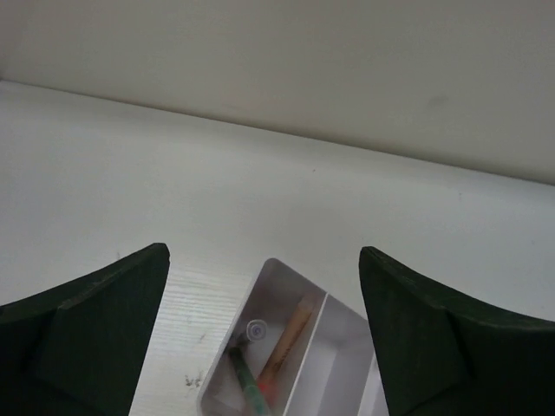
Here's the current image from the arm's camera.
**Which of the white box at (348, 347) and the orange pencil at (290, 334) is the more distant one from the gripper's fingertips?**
the white box

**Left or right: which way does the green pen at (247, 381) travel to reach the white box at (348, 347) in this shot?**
right

